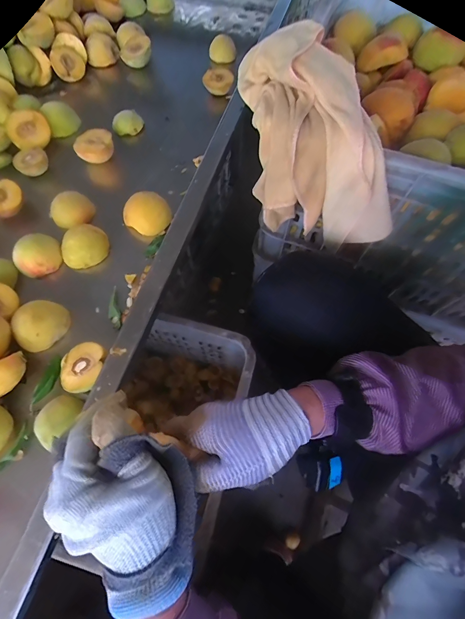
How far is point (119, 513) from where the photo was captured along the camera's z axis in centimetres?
20.2

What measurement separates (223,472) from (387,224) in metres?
0.319

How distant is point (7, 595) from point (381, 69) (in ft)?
2.597

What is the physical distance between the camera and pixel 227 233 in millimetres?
952

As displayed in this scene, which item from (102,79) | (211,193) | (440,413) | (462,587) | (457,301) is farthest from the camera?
(211,193)

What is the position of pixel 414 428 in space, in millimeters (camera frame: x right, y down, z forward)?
(159, 105, 269)

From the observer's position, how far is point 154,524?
21.4 centimetres

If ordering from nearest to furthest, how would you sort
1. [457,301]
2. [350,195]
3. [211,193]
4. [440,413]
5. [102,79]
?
1. [440,413]
2. [350,195]
3. [457,301]
4. [102,79]
5. [211,193]

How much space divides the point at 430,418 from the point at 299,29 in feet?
1.402

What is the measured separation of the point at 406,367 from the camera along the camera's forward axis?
28.6 cm

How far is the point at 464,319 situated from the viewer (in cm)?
51.2

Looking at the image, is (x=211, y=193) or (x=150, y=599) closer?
(x=150, y=599)

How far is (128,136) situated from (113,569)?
59.5 cm

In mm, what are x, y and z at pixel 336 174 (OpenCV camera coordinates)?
(111, -145, 330)

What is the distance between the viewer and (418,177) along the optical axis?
33.0 cm

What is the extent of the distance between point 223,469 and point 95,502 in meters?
0.093

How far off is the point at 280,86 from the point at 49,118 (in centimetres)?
40.8

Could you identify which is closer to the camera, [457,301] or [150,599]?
[150,599]

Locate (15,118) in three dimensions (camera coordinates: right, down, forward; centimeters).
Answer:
(-35.4, -31.1, 50.1)

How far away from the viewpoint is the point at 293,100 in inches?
13.00

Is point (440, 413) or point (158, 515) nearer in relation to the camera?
point (158, 515)

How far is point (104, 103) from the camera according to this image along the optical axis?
0.668m

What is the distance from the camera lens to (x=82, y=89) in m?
0.641
